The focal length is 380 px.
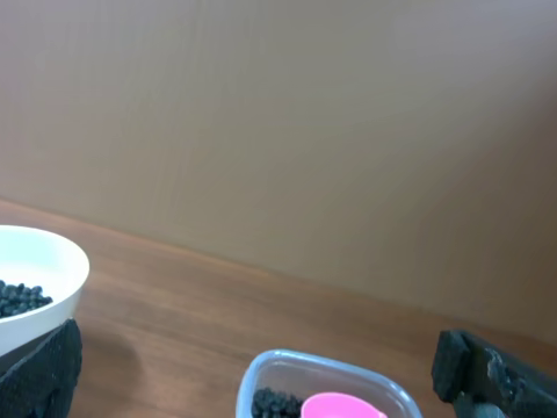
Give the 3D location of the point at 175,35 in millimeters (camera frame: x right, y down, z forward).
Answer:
(-158, -267, 570)

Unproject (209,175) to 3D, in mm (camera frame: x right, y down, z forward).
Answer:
(-117, -56, 633)

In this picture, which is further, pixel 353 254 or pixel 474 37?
pixel 353 254

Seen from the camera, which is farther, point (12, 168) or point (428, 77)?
point (12, 168)

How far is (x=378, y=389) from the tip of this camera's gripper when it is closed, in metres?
0.32

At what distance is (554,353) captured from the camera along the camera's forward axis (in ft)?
2.15

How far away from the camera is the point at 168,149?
624 millimetres

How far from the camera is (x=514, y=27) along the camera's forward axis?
543mm

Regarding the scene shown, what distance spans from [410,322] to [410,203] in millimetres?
197

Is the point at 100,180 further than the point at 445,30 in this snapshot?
Yes

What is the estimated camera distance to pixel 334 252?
2.169 feet

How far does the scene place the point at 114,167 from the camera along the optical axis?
63.8 centimetres

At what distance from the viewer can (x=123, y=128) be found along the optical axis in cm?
61.7

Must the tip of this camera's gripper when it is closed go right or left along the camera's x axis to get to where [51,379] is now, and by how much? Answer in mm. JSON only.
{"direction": "left", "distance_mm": 46}

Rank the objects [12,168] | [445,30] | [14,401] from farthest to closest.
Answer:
[12,168]
[445,30]
[14,401]

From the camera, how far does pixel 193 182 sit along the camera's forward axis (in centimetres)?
63.8

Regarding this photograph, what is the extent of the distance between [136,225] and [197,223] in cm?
11.4

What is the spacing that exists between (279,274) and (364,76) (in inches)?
14.00

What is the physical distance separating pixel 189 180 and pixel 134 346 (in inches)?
11.78

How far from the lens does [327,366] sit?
367 millimetres

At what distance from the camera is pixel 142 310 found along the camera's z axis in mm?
481

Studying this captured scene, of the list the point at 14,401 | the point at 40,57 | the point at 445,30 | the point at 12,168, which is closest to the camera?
the point at 14,401

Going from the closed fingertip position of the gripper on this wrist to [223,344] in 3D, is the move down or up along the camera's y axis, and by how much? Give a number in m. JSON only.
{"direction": "down", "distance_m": 0.133}

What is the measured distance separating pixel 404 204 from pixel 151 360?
0.45m

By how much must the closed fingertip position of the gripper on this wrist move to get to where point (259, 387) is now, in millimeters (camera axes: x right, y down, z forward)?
(-14, 132, 257)

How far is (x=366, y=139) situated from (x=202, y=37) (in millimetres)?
299

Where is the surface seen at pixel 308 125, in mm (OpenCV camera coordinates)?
(47, -132, 600)
